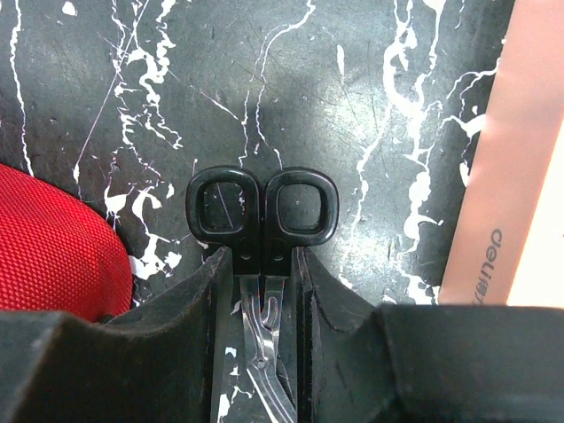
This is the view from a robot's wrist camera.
- Between the spot at pixel x=191, y=320 and the spot at pixel x=231, y=194, how much farther out is the latter (mm)? Just the number.
= 72
- What is the true 3D distance from the spot at pixel x=442, y=17 to the spot at pixel x=452, y=192 (mm)? Just the number.
= 67
- what is distance of the spot at pixel x=494, y=43 to the camera
I need it in mm. Just the number.
= 130
- How far is the spot at pixel x=12, y=254 from where the picture was taken (mm)? Just the number.
= 99
- Distance, the spot at pixel x=348, y=153 to the spot at pixel x=494, y=43 (mm)? Just the number.
= 67
